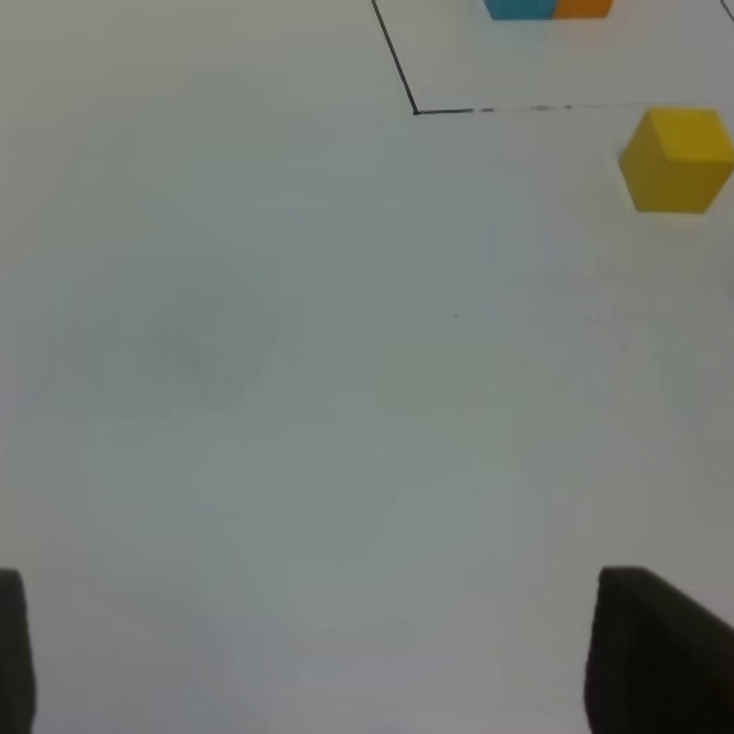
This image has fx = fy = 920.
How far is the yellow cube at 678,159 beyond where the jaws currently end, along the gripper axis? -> The yellow cube at 678,159 is 377 mm ahead.
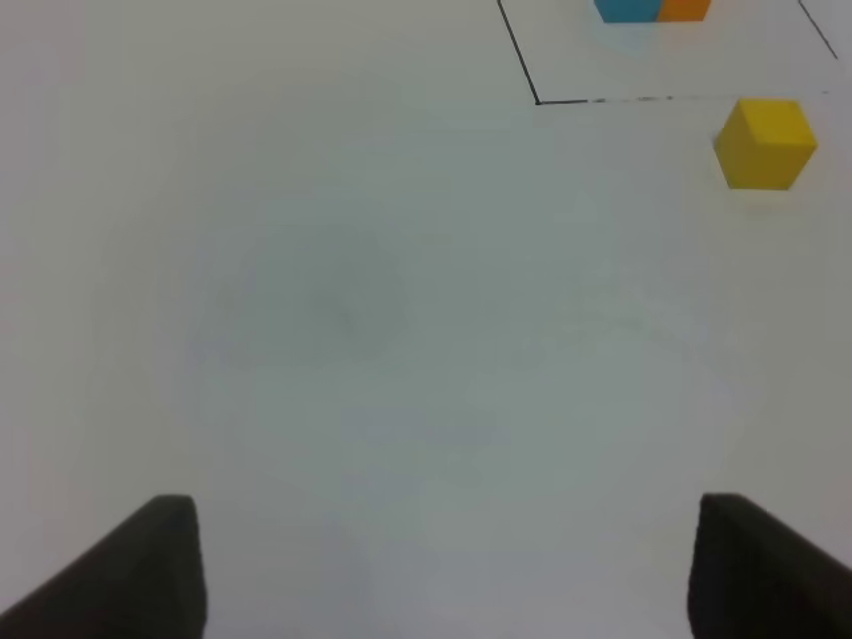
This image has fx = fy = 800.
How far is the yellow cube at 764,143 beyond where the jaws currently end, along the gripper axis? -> The yellow cube at 764,143 is 377 mm ahead.
